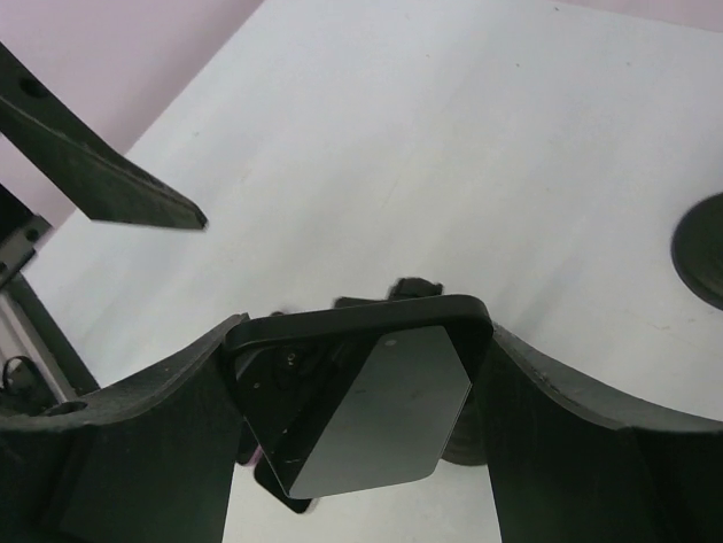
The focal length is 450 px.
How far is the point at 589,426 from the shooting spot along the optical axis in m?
0.068

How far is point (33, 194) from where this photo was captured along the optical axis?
27.17 inches

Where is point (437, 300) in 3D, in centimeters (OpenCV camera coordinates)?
(1.9, 0.7, 11.5)

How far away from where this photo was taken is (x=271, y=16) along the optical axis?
0.725 meters

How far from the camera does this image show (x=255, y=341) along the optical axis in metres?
0.108

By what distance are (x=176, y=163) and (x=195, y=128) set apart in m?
0.065

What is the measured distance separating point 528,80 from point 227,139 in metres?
0.403

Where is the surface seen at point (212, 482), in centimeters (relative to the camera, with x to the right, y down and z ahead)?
(-3.5, 5.0, 10.5)

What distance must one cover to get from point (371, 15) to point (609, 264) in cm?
48.3

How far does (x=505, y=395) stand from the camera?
109 mm

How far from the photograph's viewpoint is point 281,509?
1.331 feet

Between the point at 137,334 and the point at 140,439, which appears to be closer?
the point at 140,439

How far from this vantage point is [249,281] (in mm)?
522

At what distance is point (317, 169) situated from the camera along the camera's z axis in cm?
55.5

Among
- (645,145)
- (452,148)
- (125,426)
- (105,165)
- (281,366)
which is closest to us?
(125,426)

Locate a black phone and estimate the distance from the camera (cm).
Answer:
(372, 413), 13.8 cm

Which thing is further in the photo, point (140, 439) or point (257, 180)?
point (257, 180)

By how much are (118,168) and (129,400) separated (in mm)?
131
